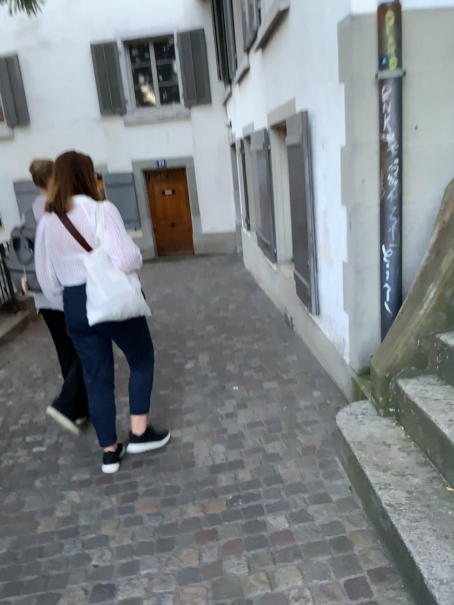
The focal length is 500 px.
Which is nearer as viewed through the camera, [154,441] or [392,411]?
[392,411]

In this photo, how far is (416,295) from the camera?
2.36 metres

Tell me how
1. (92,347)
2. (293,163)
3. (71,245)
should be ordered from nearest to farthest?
(71,245) < (92,347) < (293,163)

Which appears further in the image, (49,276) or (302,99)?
(302,99)

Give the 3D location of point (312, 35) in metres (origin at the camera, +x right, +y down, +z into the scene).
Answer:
(0.52, -1.56, 3.01)

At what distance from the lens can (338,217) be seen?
117 inches

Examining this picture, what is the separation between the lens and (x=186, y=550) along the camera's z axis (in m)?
2.06

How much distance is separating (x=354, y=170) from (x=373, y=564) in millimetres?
1874

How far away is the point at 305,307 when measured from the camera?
3.89 m

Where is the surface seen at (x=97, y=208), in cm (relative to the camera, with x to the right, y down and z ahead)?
(-63, -43, 245)

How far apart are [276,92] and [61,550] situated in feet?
12.2

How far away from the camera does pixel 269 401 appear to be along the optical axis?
336 cm

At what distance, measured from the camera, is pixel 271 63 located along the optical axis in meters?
4.38

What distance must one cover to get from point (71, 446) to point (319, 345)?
73.7 inches

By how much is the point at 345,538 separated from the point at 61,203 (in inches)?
77.1

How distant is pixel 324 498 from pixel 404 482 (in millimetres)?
415

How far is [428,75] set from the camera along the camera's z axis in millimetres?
2570

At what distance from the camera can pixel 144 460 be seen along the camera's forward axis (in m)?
2.81

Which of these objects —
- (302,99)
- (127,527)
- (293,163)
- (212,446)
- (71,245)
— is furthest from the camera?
(293,163)

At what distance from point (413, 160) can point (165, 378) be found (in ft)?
8.12

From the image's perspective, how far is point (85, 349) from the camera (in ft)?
8.61

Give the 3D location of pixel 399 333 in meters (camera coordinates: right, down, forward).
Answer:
(0.83, 0.18, 2.41)

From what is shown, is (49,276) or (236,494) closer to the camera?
(236,494)
